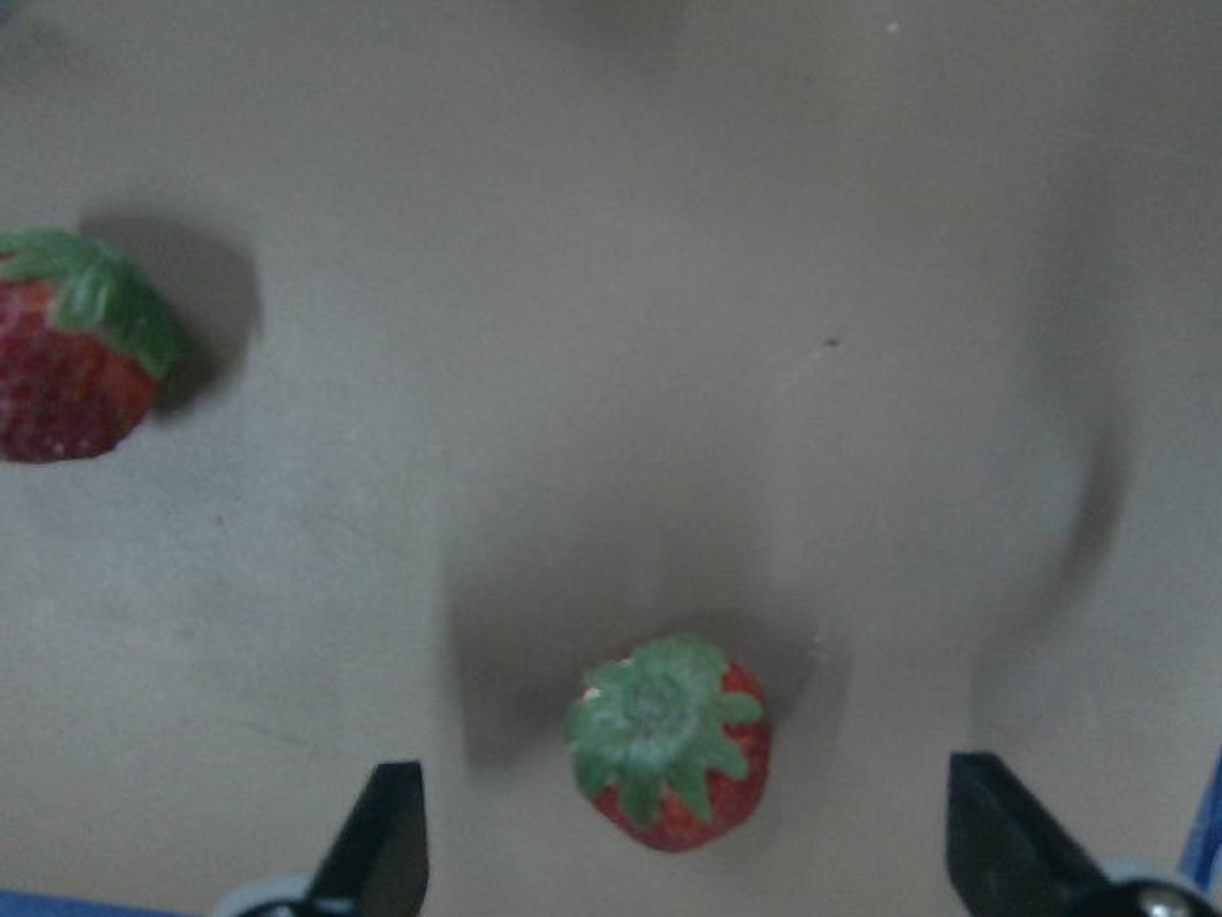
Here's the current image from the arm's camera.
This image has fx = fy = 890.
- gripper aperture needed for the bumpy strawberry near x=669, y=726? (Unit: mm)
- 32 mm.
